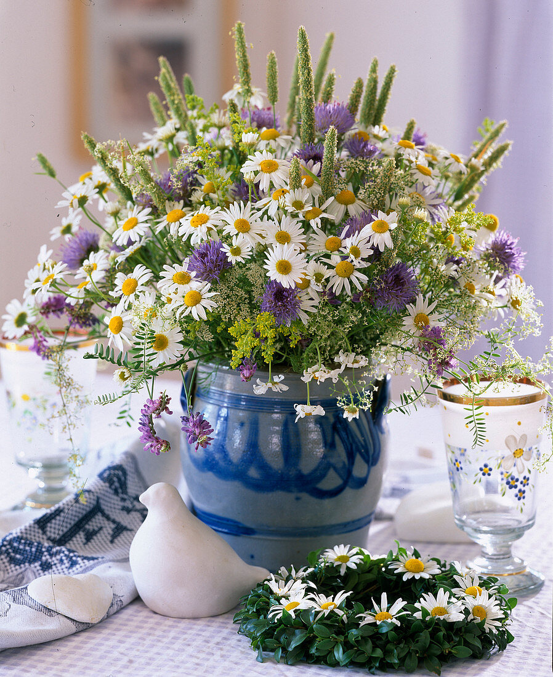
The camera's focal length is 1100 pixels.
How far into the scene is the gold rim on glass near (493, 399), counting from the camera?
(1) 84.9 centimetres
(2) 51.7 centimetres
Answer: 1
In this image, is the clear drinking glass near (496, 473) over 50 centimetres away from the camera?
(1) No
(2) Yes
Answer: 2
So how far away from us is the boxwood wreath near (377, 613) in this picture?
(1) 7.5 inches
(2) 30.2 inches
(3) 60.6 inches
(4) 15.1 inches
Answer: 2
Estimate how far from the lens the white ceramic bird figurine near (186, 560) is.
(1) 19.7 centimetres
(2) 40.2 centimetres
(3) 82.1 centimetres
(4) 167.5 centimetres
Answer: 3
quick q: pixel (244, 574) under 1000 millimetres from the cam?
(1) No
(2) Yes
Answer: 2
